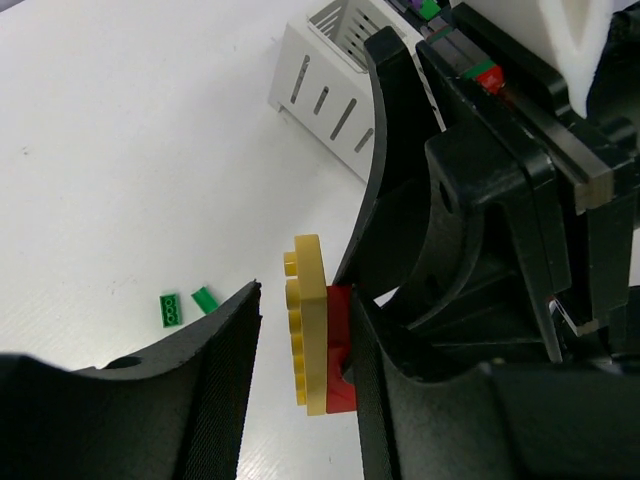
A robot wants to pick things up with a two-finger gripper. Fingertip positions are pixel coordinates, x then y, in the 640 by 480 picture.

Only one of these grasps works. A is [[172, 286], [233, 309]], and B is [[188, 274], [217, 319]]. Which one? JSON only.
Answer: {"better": "B", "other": "blocked"}

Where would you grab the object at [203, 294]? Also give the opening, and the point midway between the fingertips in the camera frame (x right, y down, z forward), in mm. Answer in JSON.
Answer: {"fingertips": [[187, 309], [217, 286]], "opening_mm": 37, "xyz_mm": [-119, 57, 400]}

